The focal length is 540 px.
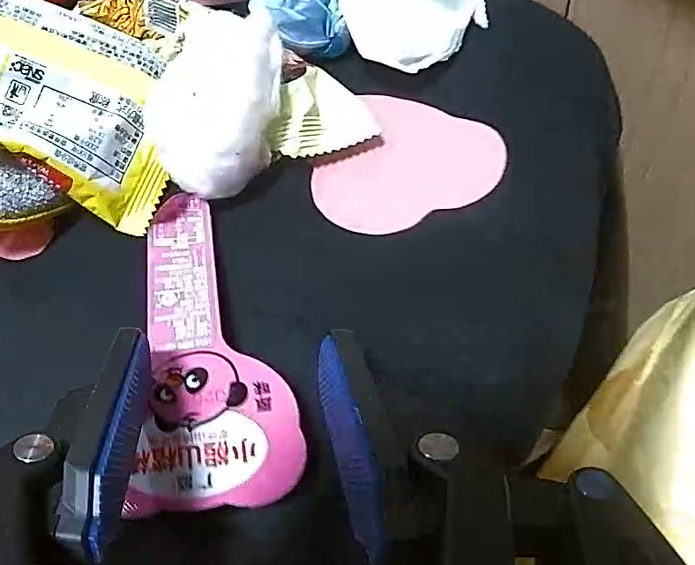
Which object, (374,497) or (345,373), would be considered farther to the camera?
(345,373)

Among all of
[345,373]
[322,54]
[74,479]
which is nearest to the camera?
[74,479]

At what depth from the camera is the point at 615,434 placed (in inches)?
5.91

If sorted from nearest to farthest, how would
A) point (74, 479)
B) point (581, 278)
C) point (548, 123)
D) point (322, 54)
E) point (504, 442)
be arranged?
point (74, 479) → point (504, 442) → point (581, 278) → point (548, 123) → point (322, 54)

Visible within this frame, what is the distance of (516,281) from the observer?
0.151 metres

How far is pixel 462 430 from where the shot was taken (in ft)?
0.422

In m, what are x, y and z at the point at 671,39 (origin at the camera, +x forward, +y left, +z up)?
(0.196, -0.153, 0.099)

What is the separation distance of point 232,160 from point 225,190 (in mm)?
11

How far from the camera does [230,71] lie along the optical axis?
152 millimetres

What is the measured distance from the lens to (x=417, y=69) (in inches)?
7.52

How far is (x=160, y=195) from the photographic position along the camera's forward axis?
0.536 feet

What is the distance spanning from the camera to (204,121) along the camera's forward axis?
0.498 feet

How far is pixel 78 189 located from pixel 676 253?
12.15 inches

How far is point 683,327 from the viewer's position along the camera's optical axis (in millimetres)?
154

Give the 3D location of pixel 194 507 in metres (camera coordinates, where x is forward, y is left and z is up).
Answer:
(0.108, 0.031, -0.050)

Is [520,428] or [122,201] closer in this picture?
[520,428]

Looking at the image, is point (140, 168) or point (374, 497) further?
point (140, 168)

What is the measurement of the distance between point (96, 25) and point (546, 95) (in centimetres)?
16.7

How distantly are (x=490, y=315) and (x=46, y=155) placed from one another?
0.137 m

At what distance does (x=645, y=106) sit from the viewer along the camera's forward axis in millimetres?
229

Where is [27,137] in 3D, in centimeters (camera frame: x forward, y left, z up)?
(13.7, 9.4, 4.2)

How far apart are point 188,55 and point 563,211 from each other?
13.0 cm

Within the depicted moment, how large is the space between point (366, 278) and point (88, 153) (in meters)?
0.093
